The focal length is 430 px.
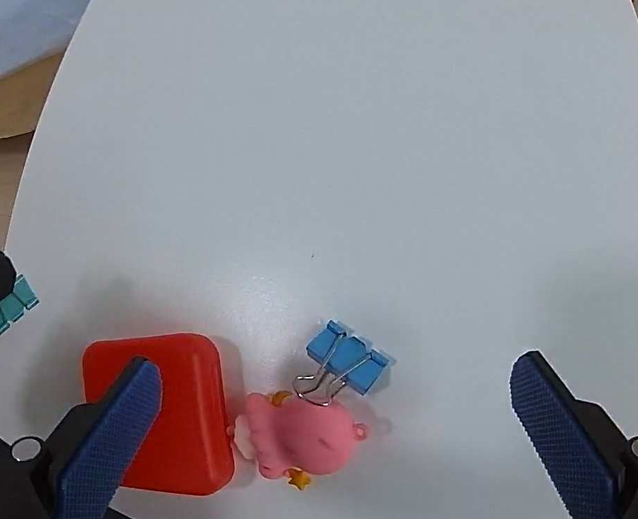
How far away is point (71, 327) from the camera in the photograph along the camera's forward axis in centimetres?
19.0

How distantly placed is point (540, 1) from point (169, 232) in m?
0.200

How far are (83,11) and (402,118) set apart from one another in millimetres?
449

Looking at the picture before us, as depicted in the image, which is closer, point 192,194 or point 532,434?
point 532,434

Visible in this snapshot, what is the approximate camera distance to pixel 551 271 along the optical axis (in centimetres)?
13.6

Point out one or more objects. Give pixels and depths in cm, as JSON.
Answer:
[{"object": "blue binder clip", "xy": [349, 354], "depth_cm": 14.4}, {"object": "small teal binder clip", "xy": [12, 305], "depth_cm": 14.5}, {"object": "red box", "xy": [178, 403], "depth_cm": 14.4}]

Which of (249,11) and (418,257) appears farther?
(249,11)

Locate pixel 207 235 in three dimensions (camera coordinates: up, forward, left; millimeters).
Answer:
(10, 175, 46)

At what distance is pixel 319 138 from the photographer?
0.169 m

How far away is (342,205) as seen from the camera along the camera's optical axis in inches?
6.34

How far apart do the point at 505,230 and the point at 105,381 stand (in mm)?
164

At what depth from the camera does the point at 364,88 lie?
0.167 m

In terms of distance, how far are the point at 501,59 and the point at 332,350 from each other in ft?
0.440

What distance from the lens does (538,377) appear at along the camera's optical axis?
0.310ft

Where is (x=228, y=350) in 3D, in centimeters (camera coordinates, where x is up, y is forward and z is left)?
(-3.6, 16.4, 3.5)

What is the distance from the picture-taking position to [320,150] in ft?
0.551

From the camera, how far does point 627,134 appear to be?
0.134 metres

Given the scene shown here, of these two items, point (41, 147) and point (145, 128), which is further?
point (41, 147)
